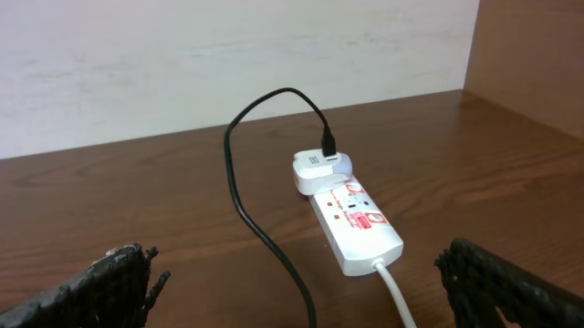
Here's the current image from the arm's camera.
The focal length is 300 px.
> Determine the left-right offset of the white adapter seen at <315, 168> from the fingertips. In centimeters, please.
2.9 centimeters right
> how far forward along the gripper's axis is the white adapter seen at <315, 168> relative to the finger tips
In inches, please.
9.6 inches
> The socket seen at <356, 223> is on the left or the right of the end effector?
right
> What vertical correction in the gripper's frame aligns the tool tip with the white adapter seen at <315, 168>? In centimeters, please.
7.9 centimeters down
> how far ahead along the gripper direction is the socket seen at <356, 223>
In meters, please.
0.183 meters
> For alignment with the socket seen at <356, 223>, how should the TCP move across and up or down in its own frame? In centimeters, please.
6.9 centimeters right and 11.5 centimeters down
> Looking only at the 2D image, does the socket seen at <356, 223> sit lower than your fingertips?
no
